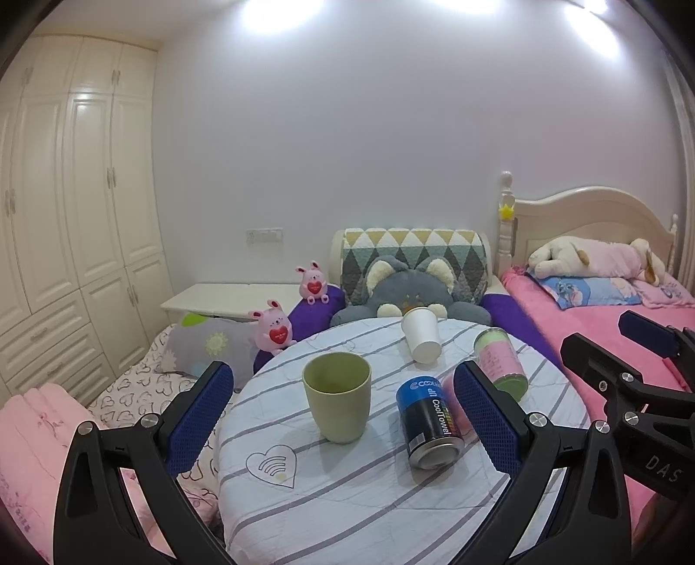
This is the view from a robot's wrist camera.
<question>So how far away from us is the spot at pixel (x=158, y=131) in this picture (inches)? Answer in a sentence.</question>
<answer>The depth is 53.8 in.</answer>
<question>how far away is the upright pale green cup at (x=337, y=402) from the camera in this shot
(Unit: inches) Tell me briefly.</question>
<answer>Roughly 10.5 in.</answer>
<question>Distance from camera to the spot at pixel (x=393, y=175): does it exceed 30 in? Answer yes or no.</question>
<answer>yes</answer>
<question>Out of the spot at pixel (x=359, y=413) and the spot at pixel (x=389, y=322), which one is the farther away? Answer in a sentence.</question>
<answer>It would be the spot at pixel (x=389, y=322).</answer>
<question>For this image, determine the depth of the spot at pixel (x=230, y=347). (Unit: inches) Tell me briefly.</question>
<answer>41.3 in from the camera.</answer>
